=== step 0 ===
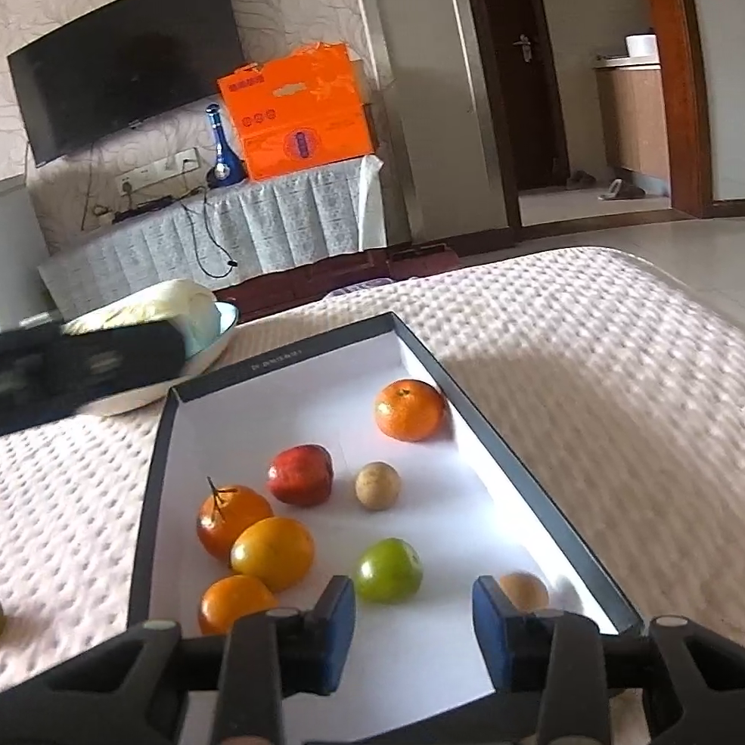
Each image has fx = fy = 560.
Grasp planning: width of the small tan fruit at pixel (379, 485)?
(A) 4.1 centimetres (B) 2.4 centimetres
B
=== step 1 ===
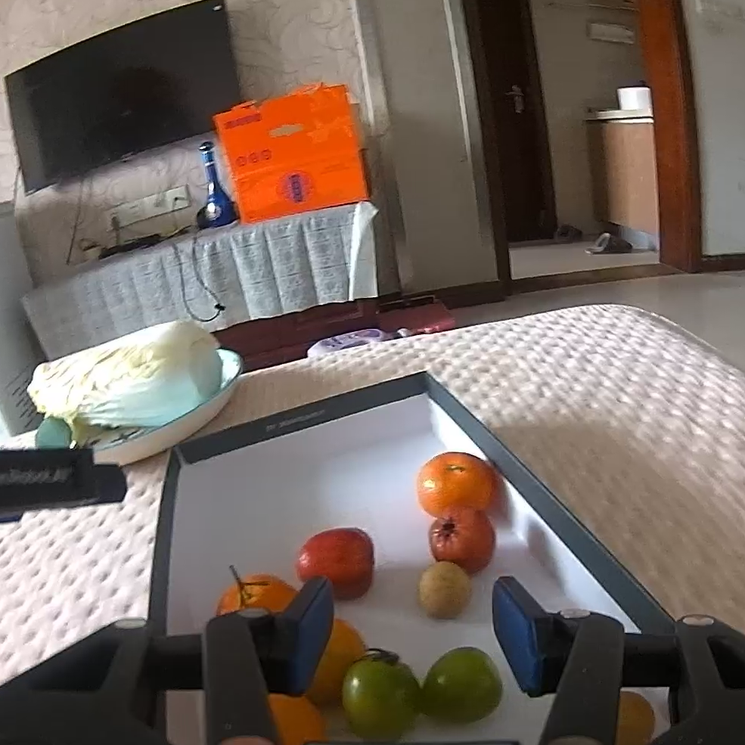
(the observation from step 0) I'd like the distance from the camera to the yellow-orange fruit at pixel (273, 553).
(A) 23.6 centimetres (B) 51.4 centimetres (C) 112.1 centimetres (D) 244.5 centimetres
A
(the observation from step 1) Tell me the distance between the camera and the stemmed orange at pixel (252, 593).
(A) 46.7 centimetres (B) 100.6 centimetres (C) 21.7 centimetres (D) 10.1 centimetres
C
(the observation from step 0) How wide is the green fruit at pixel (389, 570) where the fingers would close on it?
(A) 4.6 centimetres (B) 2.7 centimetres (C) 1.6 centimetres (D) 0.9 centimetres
B
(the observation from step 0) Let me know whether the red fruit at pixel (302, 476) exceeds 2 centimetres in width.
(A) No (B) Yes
B
